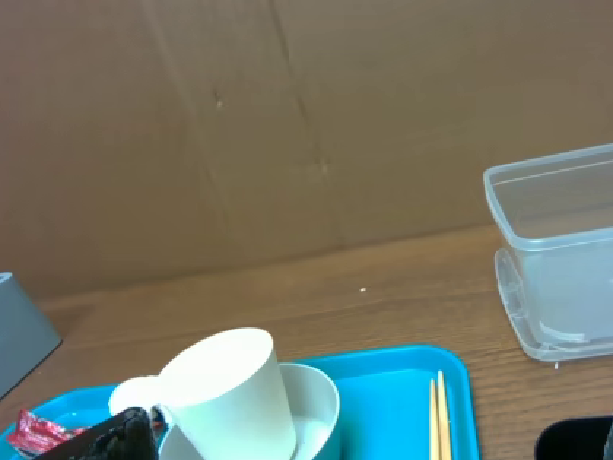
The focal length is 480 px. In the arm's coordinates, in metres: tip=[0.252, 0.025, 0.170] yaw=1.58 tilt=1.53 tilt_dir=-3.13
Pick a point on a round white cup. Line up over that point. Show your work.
Round white cup: at (222, 387)
Where the gripper would land: below the image
Offset right in the image ≈ -0.119 m
Offset up in the image ≈ 0.149 m
Image right, in the arm's axes = (cos(yaw), sin(yaw)) = (cos(1.58), sin(1.58)) = (-0.009, 1.000)
Image up, in the arm's axes = (-sin(yaw), cos(yaw)) = (-1.000, -0.009)
Move = offset right × image right + offset up × image up = -0.119 × (-0.009, 1.000) + 0.149 × (-1.000, -0.009) = (-0.148, -0.120) m
New position = tip + move = (0.252, 0.025) + (-0.148, -0.120) = (0.104, -0.095) m
Length of the move = √((-0.148)² + (-0.120)²) = 0.191 m
Lined up already (within 0.02 m)? 0.191 ≥ 0.02, so no
